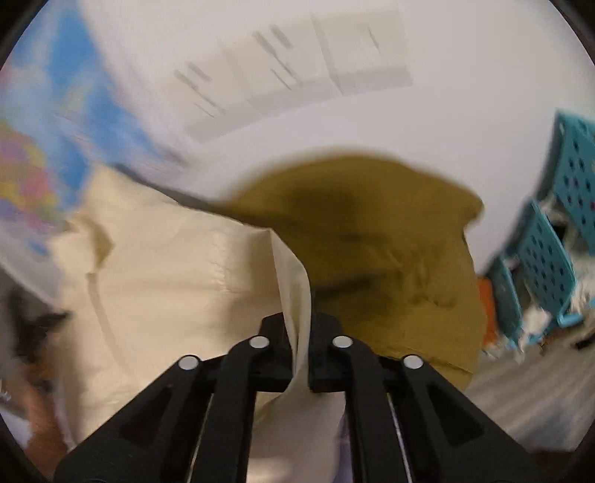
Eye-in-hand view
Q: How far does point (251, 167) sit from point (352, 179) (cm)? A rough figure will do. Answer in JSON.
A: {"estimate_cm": 14}
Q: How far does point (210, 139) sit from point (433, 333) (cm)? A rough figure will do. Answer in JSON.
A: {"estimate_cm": 33}
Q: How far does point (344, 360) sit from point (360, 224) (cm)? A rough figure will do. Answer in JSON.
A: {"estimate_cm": 16}
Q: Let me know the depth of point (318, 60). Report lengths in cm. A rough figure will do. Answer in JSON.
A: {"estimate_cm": 18}
